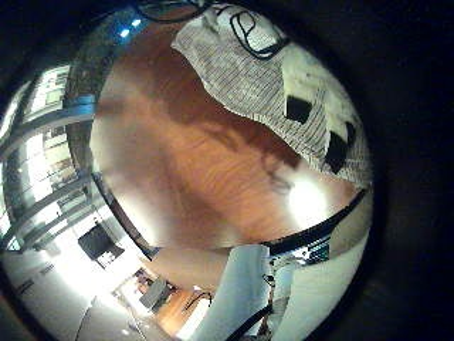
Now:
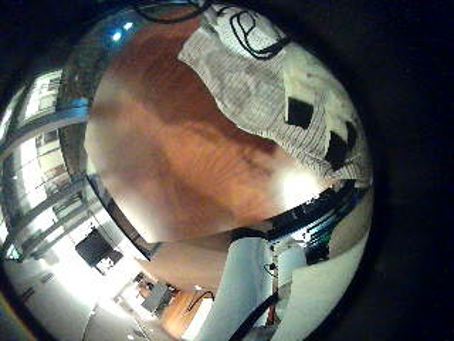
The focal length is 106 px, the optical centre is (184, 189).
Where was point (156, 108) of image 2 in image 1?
[163, 107]
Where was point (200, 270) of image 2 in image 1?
[200, 271]
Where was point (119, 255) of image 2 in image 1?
[121, 250]
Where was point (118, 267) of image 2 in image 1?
[119, 262]
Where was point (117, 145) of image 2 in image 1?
[122, 143]
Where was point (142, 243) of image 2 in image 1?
[143, 242]
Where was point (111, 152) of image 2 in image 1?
[116, 150]
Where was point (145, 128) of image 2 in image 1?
[151, 127]
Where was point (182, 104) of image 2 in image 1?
[190, 103]
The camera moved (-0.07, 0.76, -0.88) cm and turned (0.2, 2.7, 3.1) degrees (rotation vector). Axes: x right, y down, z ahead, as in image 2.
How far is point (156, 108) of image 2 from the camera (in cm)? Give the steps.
In image 1: (163, 107)
Lens distortion: too large to triangulate
Depth by eye ~ 17.3 cm
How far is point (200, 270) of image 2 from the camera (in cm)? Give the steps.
In image 1: (200, 271)
Lens distortion: too large to triangulate
Depth by eye ~ 195.7 cm
